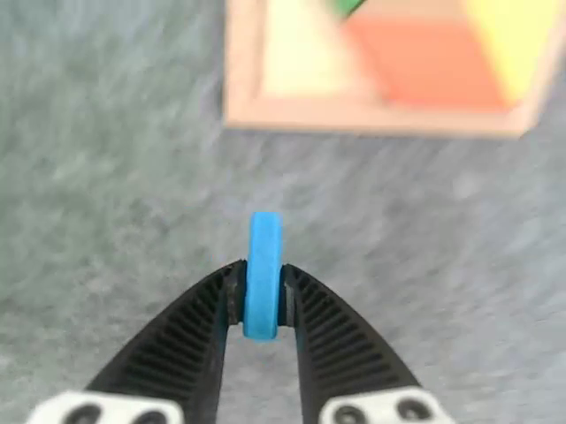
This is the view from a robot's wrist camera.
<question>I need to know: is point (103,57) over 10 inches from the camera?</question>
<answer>no</answer>
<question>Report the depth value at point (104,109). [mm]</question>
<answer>Its depth is about 139 millimetres.</answer>
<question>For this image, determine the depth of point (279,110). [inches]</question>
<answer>It's roughly 5.6 inches from the lens.</answer>
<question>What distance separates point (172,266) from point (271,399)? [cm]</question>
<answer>About 11.2 centimetres, straight-line.</answer>
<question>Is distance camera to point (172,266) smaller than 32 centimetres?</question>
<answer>yes</answer>
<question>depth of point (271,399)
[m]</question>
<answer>I'd say 0.235 metres.</answer>
